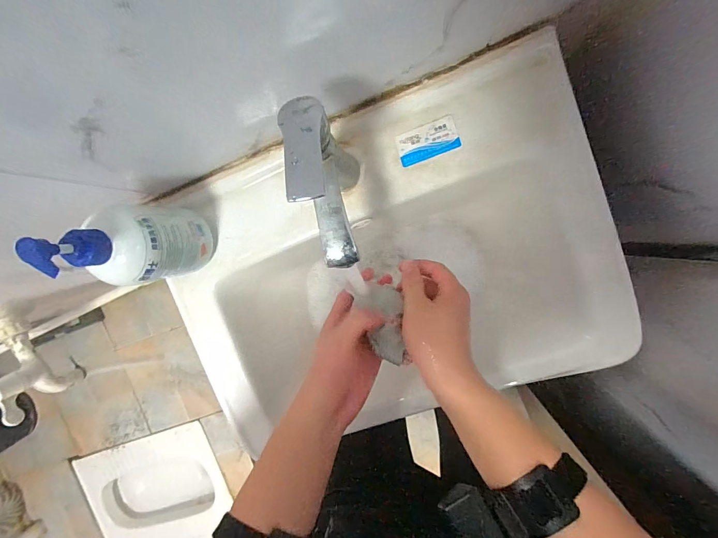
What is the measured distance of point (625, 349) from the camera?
0.369 meters

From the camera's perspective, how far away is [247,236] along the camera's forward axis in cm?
44.1

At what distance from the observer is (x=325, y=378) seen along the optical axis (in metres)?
0.314

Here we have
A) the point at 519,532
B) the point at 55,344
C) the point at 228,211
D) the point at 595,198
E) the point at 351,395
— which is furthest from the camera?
the point at 55,344

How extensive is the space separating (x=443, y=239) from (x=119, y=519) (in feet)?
5.104

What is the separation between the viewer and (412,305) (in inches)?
13.42

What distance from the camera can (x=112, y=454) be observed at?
1.187 meters

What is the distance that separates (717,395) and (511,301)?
306 mm

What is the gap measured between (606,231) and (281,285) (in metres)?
0.392

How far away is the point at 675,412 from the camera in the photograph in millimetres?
553

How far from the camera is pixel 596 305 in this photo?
1.250 ft

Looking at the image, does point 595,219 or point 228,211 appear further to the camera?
point 228,211

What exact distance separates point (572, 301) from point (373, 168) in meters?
0.269

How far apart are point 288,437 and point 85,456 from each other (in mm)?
1295

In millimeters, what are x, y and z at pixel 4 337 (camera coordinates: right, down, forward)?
(-456, 88, 451)

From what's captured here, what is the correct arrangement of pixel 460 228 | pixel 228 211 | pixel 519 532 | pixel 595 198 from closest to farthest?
pixel 519 532 → pixel 595 198 → pixel 228 211 → pixel 460 228

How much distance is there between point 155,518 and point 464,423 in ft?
4.958

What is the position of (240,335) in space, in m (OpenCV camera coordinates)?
(-0.151, 0.086, 0.448)

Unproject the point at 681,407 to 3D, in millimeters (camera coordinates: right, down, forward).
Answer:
(494, 213, 538)

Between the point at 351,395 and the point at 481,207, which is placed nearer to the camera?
the point at 351,395

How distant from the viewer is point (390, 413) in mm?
425

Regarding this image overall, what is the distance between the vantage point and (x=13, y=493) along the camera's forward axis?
3.928ft
